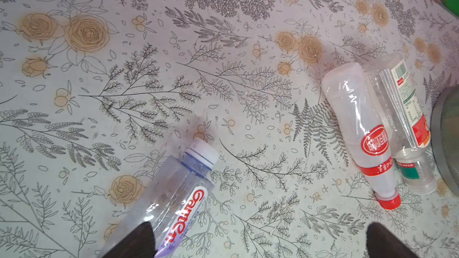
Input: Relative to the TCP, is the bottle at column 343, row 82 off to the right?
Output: yes
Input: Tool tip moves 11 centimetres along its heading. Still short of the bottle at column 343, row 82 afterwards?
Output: yes
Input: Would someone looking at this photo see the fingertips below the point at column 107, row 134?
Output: yes
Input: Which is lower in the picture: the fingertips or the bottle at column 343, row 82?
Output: the fingertips
